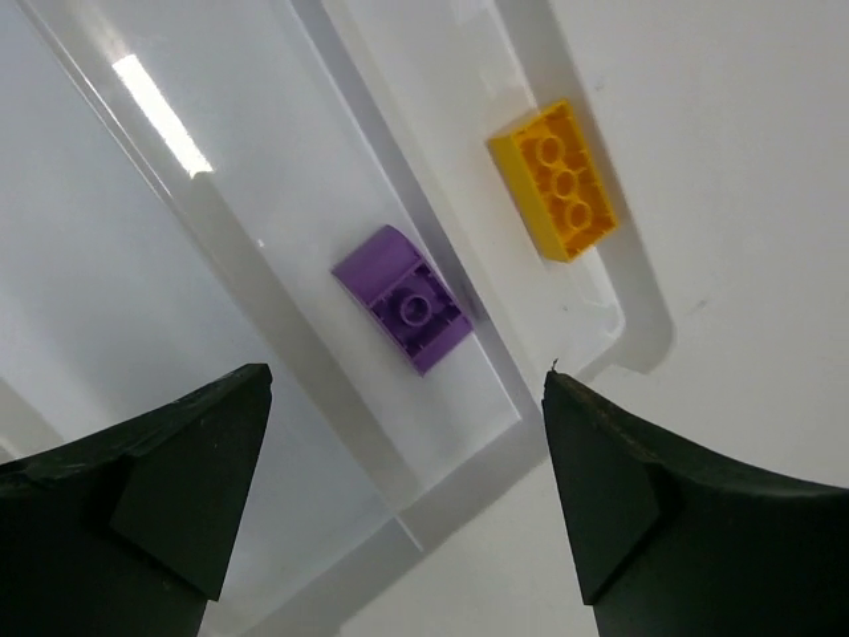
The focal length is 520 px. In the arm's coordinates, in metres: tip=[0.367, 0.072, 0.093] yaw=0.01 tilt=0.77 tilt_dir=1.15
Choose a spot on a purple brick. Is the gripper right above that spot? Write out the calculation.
Purple brick: pixel (403, 309)
Where the gripper would land: (338, 326)
Offset right in the picture ≈ 0.023 m
Offset up in the picture ≈ 0.010 m
Picture right, in the arm's axes = (cos(yaw), sin(yaw)) = (cos(0.01), sin(0.01)) = (1.000, 0.010)
Picture up, in the arm's axes = (-sin(yaw), cos(yaw)) = (-0.010, 1.000)
Move = offset right × picture right + offset up × picture up = 0.023 × (1.000, 0.010) + 0.010 × (-0.010, 1.000) = (0.023, 0.010) m
New position = tip + move = (0.367, 0.072) + (0.023, 0.010) = (0.390, 0.082) m
Length of the move = √(0.023² + 0.010²) = 0.025 m
Lined up (within 0.02 m)? 0.025 ≥ 0.02, so no
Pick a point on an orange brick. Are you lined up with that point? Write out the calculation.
Orange brick: pixel (556, 179)
Where the gripper would land: (338, 326)
Offset right in the picture ≈ 0.098 m
Offset up in the picture ≈ 0.064 m
Picture right, in the arm's axes = (cos(yaw), sin(yaw)) = (cos(0.01), sin(0.01)) = (1.000, 0.010)
Picture up, in the arm's axes = (-sin(yaw), cos(yaw)) = (-0.010, 1.000)
Move = offset right × picture right + offset up × picture up = 0.098 × (1.000, 0.010) + 0.064 × (-0.010, 1.000) = (0.097, 0.065) m
New position = tip + move = (0.367, 0.072) + (0.097, 0.065) = (0.464, 0.137) m
Length of the move = √(0.097² + 0.065²) = 0.117 m
Lined up (within 0.02 m)? 0.117 ≥ 0.02, so no
